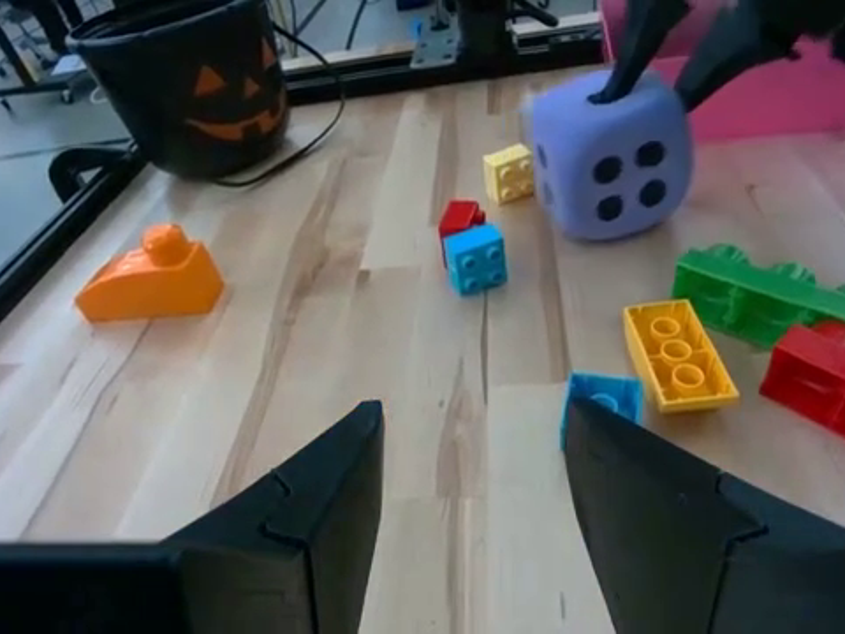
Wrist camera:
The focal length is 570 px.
In this image, the depth of the yellow brick at pixel [673, 353] is roughly 264 millimeters.
Width-wise, the yellow brick at pixel [673, 353] comes in at 37 millimeters.
